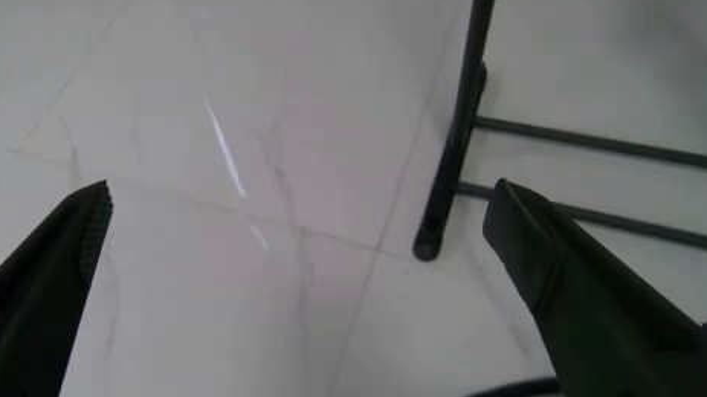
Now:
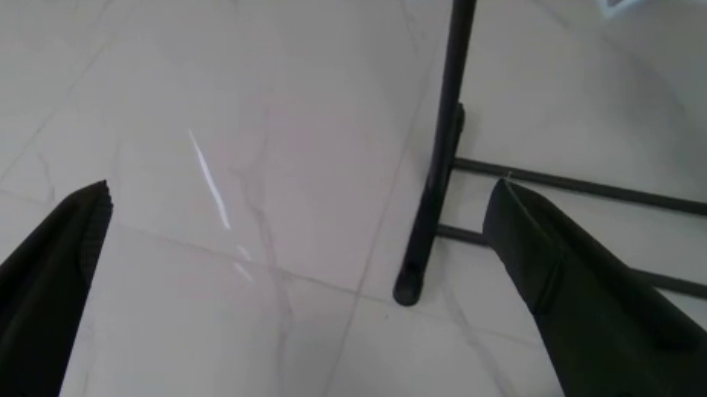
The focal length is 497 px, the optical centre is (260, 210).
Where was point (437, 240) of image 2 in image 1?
[457, 198]
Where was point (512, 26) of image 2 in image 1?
out of view
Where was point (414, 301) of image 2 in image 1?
[434, 256]
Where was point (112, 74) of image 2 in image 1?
[130, 37]
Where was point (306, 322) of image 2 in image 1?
[325, 278]
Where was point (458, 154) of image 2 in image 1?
[480, 113]
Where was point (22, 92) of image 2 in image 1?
[41, 56]
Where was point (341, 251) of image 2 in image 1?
[360, 209]
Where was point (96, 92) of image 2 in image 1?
[115, 55]
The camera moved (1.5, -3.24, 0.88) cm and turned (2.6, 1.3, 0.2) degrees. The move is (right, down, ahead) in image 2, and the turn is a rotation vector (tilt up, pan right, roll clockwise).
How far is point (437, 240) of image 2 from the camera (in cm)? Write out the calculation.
Same point in image 1: (457, 198)
Lens distortion: small
Without the rotation = (457, 198) rotated by (-2.6, -1.3, -0.2) degrees = (444, 220)
Parallax in y = 220 − 240 = -20 px
Pixels from centre = 220 − 210 = 10 px
Depth = (focal length × move down − pixels from centre × move ahead) ÷ parallax = (497 × (-3.24) − 10 × 0.88) ÷ (-20) = (-1610.28 − 8.8) ÷ (-20) = -1619.08 ÷ (-20) = 81.0 cm
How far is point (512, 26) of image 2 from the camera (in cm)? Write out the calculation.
Same point in image 1: out of view, so can't triangulate
Estimated depth ≈ 101.1 cm
